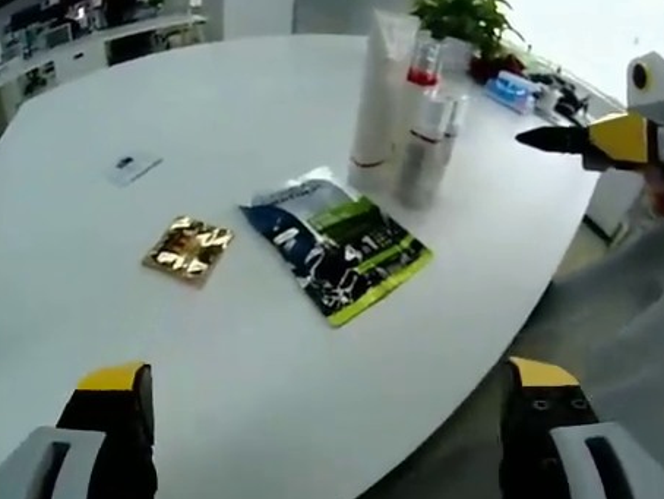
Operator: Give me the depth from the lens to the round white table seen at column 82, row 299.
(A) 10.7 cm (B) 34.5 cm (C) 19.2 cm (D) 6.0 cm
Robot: C
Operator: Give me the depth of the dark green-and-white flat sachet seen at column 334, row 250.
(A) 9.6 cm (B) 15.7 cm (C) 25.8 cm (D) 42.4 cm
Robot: C
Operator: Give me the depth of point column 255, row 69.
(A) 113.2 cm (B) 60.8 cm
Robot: B
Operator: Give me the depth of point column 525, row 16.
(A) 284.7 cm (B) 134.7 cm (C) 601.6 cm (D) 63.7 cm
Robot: B
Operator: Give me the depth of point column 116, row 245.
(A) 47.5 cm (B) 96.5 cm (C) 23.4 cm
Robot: C
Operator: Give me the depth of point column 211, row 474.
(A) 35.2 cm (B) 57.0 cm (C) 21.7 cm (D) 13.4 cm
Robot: D
